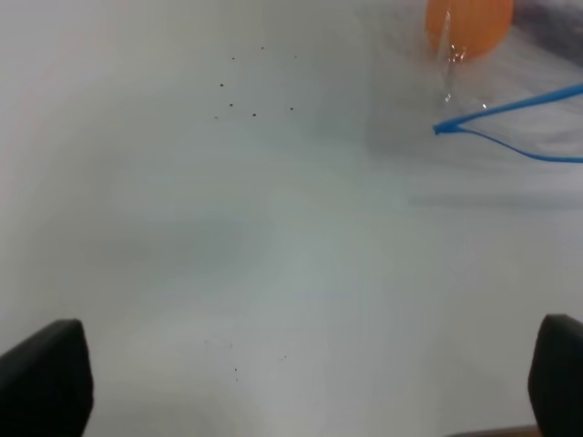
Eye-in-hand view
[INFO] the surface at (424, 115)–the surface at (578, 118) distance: 12.3 cm
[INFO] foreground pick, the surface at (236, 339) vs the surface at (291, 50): The surface at (236, 339)
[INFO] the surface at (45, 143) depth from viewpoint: 42.1 cm
